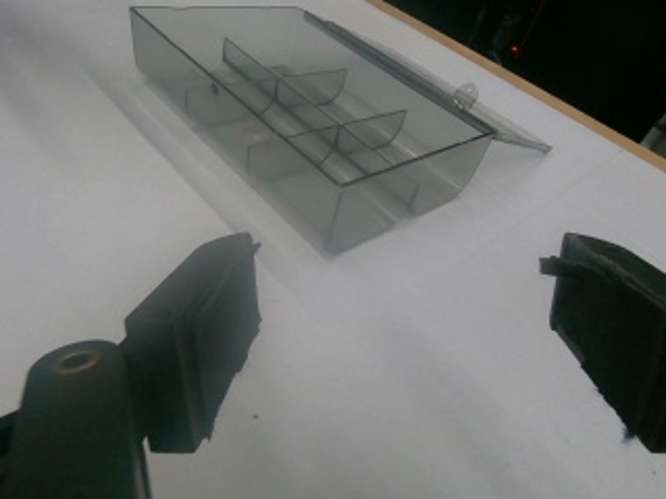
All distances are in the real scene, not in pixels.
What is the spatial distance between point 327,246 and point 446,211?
0.289 ft

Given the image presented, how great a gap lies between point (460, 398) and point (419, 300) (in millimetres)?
49

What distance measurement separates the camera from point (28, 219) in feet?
0.636

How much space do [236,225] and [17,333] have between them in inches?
3.64

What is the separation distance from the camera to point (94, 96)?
0.881 feet

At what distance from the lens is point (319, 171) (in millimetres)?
184

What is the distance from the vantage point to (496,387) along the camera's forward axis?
0.178 meters

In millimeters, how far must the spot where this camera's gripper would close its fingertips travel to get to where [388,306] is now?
89

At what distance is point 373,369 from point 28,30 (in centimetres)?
31.5

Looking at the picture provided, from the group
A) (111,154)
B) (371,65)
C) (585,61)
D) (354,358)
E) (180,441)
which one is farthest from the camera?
(585,61)

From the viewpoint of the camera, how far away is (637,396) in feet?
0.230

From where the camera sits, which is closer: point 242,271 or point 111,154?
point 242,271

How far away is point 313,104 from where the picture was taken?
1.027 feet

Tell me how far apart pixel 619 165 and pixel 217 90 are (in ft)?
1.080

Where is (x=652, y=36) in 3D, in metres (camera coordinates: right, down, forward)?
(0.972, -0.650, 1.292)

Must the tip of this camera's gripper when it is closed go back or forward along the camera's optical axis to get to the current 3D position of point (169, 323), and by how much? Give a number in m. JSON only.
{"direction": "back", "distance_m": 0.041}

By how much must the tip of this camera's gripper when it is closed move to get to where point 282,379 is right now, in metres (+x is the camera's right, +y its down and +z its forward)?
(-0.036, 0.038, 0.053)

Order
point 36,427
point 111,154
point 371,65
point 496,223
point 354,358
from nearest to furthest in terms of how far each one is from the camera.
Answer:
point 36,427 → point 354,358 → point 111,154 → point 496,223 → point 371,65

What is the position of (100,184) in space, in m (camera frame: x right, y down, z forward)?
(-0.107, -0.030, 0.218)

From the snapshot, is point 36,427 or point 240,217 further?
point 240,217

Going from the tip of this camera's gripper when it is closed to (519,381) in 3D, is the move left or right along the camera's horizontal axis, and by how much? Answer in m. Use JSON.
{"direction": "right", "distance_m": 0.060}

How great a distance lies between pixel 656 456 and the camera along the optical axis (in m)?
0.169

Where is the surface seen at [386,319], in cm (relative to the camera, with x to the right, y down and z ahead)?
(2.3, 3.0, 19.3)

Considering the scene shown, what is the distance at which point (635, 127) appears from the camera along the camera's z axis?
4.697 feet

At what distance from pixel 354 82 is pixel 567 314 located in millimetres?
261

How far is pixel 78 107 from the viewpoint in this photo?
0.258 m
